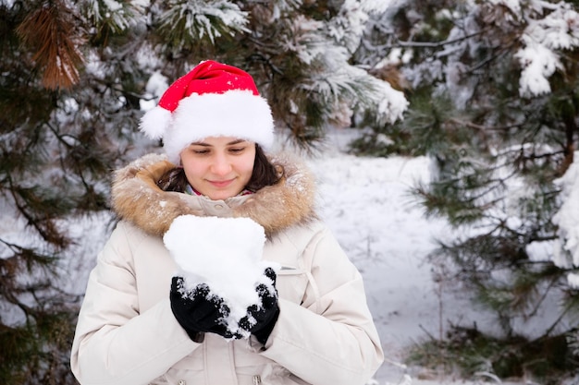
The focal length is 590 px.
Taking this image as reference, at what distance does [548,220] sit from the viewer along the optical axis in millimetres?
3977

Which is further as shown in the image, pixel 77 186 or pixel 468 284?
pixel 468 284

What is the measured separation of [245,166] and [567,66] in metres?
2.65

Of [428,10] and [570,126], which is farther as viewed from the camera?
[428,10]

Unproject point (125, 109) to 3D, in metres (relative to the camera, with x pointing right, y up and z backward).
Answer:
(-0.99, 0.50, -3.55)

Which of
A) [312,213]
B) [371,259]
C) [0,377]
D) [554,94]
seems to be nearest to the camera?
[312,213]

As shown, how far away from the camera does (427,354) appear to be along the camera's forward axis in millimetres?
4156

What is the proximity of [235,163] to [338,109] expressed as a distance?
4.24 ft

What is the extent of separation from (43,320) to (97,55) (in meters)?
1.36

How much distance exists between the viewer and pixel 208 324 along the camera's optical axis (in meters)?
1.18

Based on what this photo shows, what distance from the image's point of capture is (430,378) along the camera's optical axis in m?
4.05

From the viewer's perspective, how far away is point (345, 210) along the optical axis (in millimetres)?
8625

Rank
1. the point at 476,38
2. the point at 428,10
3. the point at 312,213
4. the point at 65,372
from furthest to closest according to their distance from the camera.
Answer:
1. the point at 428,10
2. the point at 476,38
3. the point at 65,372
4. the point at 312,213

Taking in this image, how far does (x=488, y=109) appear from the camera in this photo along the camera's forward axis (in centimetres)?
431

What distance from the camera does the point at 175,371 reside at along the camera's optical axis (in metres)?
1.40

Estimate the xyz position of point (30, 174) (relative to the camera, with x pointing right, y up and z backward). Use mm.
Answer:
(-1500, 102, -3432)

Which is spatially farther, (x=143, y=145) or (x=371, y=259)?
(x=371, y=259)

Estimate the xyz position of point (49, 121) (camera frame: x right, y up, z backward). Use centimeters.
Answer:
(-137, 41, -338)

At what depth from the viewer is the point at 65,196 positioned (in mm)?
3367

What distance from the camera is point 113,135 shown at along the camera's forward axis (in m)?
3.63

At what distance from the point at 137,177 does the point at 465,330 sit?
375 centimetres

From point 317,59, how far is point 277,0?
31cm

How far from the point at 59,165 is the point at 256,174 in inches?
89.0
